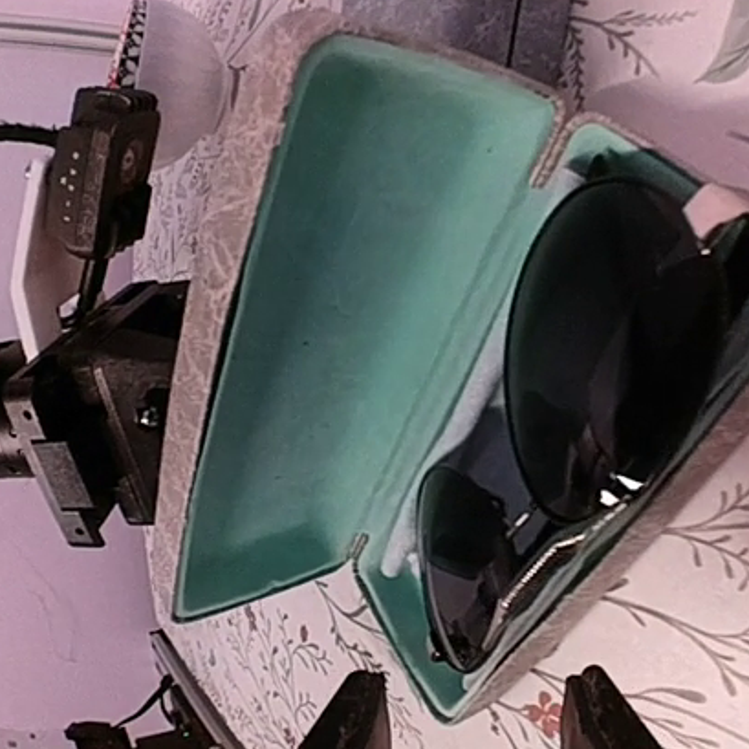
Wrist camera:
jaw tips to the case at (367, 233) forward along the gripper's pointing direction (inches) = 2.3
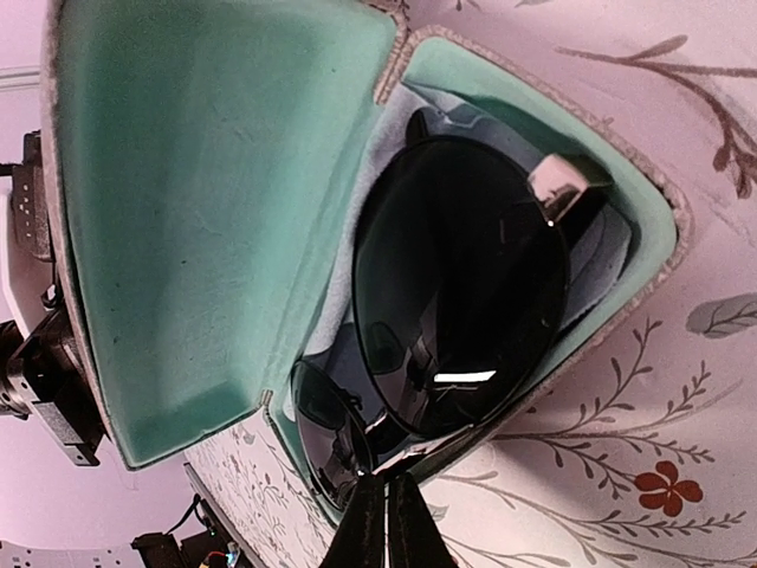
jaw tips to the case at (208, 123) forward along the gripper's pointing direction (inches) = 0.7
